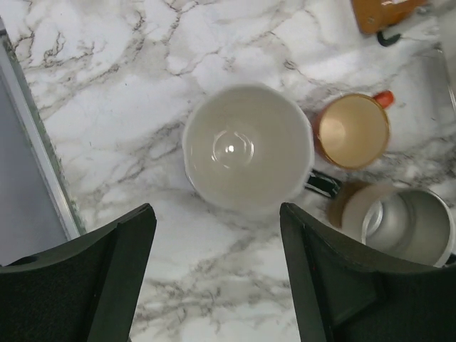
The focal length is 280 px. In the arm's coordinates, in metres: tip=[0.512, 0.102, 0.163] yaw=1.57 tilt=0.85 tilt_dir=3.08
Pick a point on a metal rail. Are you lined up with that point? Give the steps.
Metal rail: at (43, 149)
Going straight down, the gripper lands at: (216, 203)
Error right in the picture: about -0.170 m
Error up in the picture: about 0.041 m
Picture right, in the arm's axes = (cos(yaw), sin(yaw)) = (cos(1.57), sin(1.57)) = (0.001, 1.000)
Picture up, in the arm's axes = (-sin(yaw), cos(yaw)) = (-1.000, 0.001)
Move = error right * picture right + error up * picture up = -0.170 * (0.001, 1.000) + 0.041 * (-1.000, 0.001) = (-0.041, -0.170) m
New position = tip + move = (0.512, 0.102) + (-0.041, -0.170) = (0.471, -0.068) m
Length of the move = sqrt((-0.041)^2 + (-0.170)^2) = 0.175 m
Lined up (within 0.02 m)? 0.175 >= 0.02, so no
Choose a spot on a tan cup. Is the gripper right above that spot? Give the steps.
Tan cup: at (402, 224)
Going straight down, the gripper lands at: (216, 203)
Error right in the picture: about 0.185 m
Error up in the picture: about -0.034 m
Picture right, in the arm's axes = (cos(yaw), sin(yaw)) = (cos(1.57), sin(1.57)) = (0.001, 1.000)
Picture up, in the arm's axes = (-sin(yaw), cos(yaw)) = (-1.000, 0.001)
Move = error right * picture right + error up * picture up = 0.185 * (0.001, 1.000) + (-0.034) * (-1.000, 0.001) = (0.034, 0.185) m
New position = tip + move = (0.512, 0.102) + (0.034, 0.185) = (0.546, 0.287) m
Length of the move = sqrt(0.034^2 + 0.185^2) = 0.188 m
Lined up (within 0.02 m)? 0.188 >= 0.02, so no
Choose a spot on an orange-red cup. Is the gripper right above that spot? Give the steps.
Orange-red cup: at (353, 130)
Going straight down, the gripper lands at: (216, 203)
Error right in the picture: about 0.135 m
Error up in the picture: about 0.058 m
Picture right, in the arm's axes = (cos(yaw), sin(yaw)) = (cos(1.57), sin(1.57)) = (0.001, 1.000)
Picture up, in the arm's axes = (-sin(yaw), cos(yaw)) = (-1.000, 0.001)
Move = error right * picture right + error up * picture up = 0.135 * (0.001, 1.000) + 0.058 * (-1.000, 0.001) = (-0.058, 0.135) m
New position = tip + move = (0.512, 0.102) + (-0.058, 0.135) = (0.454, 0.237) m
Length of the move = sqrt((-0.058)^2 + 0.135^2) = 0.147 m
Lined up (within 0.02 m)? 0.147 >= 0.02, so no
